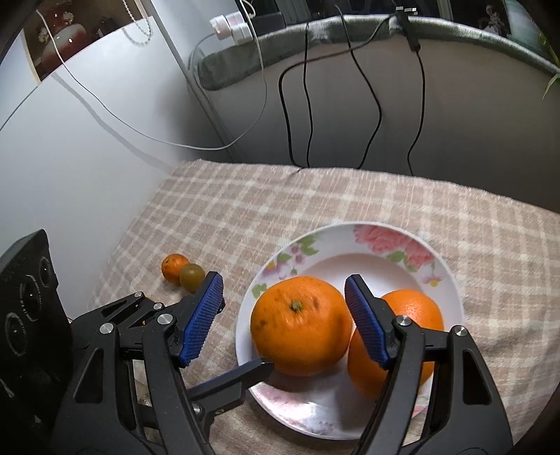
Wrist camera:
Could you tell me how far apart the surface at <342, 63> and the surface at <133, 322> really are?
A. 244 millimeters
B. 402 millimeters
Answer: B. 402 millimeters
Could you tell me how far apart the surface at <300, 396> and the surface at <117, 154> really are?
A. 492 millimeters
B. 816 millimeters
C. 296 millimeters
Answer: A. 492 millimeters
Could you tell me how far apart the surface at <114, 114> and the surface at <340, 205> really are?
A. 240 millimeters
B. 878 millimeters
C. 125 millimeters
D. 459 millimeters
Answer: D. 459 millimeters
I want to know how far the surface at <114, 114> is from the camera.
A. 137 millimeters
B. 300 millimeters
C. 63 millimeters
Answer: B. 300 millimeters
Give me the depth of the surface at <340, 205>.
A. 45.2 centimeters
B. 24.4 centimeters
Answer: B. 24.4 centimeters
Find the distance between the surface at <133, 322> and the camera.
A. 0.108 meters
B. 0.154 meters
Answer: A. 0.108 meters
